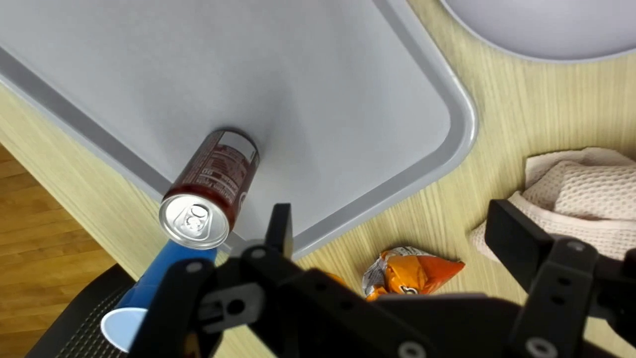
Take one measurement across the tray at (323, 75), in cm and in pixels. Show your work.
Physical size ≈ 37.5 cm
Edge pixels: (63, 129), (476, 129)
Apparent size = 476 - 63 = 413 px
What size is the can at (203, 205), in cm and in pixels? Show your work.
Physical size ≈ 11.1 cm
Edge pixels: (177, 242), (250, 139)
Apparent size = √((250 - 177)² + (242 - 139)²) = 126 px
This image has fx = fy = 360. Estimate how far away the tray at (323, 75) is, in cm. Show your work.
Distance = focal length · physical size / apparent size = 360 · 37.5 / 413 = 32.7 cm
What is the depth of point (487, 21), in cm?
27.1
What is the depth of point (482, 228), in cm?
37.7
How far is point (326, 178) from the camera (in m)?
0.368
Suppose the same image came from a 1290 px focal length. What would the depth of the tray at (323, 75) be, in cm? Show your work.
Distance = focal length · physical size / apparent size = 1290 · 37.5 / 413 = 117.1 cm
